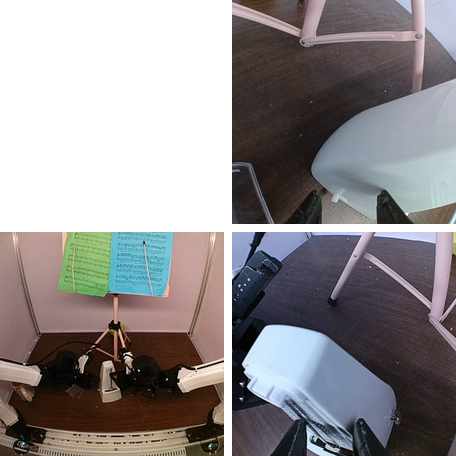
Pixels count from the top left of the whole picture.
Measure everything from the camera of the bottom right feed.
how far to the metronome seen at [324, 380] from gripper tips in each direction
1) left: 0.3 cm / up: 3.3 cm / forward: 0.4 cm 2) left: 0.3 cm / down: 3.3 cm / forward: 0.4 cm
1
